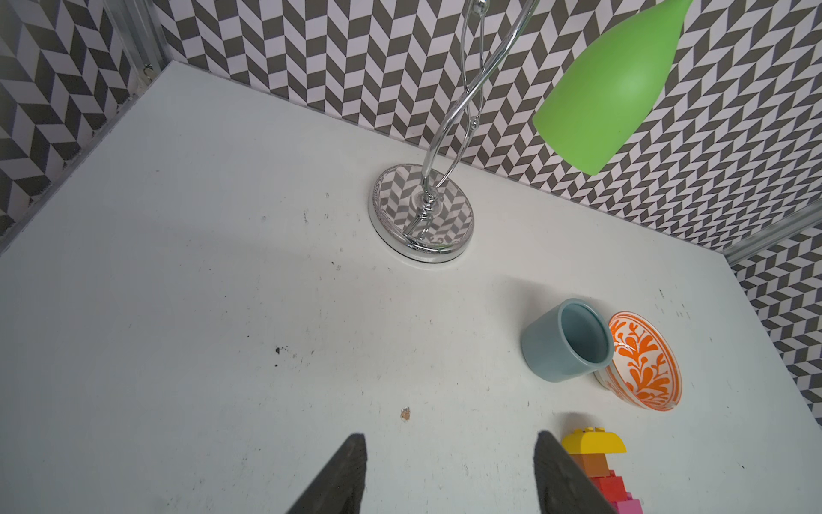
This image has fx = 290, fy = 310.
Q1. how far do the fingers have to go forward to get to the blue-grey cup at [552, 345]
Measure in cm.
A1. 18.6

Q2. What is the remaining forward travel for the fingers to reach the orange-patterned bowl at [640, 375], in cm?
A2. 22.7

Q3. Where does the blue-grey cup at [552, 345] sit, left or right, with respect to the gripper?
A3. right

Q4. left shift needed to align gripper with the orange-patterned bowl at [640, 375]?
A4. No

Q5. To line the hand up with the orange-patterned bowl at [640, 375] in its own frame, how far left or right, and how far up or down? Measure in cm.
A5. 27.3 to the right, 19.7 down

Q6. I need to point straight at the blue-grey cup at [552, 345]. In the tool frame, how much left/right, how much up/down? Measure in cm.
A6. 12.5 to the right, 11.5 down

